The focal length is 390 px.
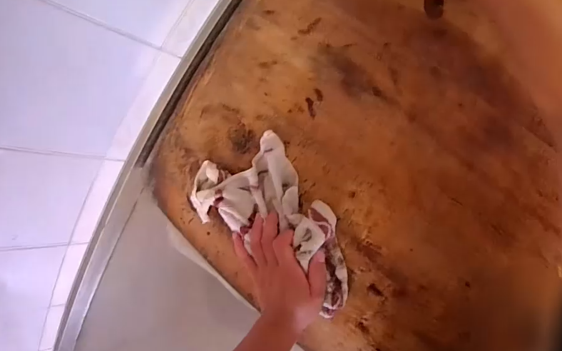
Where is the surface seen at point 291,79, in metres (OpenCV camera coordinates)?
(0.013, -0.127, 0.501)

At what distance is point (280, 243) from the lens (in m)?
0.471

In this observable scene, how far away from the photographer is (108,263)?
27.97 inches

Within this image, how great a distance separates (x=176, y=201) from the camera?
591 millimetres

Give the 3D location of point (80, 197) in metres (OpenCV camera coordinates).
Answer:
(-0.349, 0.050, 0.602)

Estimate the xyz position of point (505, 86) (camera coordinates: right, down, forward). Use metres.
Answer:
(0.259, -0.098, 0.381)

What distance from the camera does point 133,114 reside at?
22.55 inches

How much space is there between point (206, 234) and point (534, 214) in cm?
44.2

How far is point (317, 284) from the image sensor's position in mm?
459

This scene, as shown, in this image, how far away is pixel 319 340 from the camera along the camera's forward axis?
48.5 centimetres

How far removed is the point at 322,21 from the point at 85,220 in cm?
52.7

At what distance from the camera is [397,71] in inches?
17.34

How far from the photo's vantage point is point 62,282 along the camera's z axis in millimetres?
681

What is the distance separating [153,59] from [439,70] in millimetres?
399

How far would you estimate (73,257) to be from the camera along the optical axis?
0.661 meters
